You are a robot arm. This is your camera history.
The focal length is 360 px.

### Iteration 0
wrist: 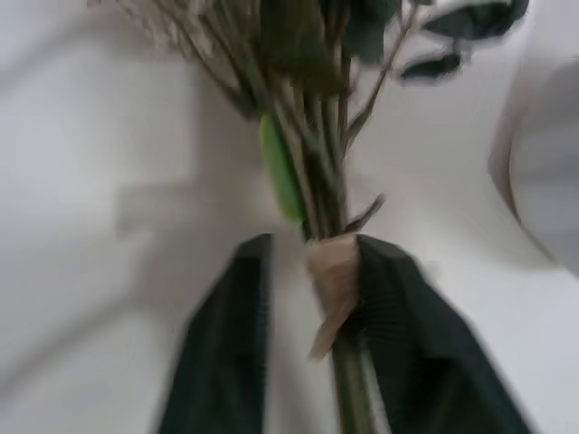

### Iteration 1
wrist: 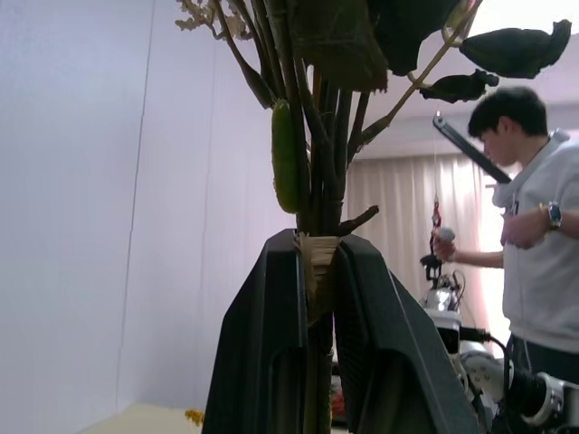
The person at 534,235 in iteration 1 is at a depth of 95.3 cm.
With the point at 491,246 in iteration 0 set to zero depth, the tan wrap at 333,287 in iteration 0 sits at -5.2 cm.
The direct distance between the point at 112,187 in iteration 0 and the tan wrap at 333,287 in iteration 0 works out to 8.9 cm.
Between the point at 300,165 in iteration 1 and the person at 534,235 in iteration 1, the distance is 108.7 cm.
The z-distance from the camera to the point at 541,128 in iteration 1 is 112.6 cm.
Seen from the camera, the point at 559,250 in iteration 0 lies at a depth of 13.9 cm.
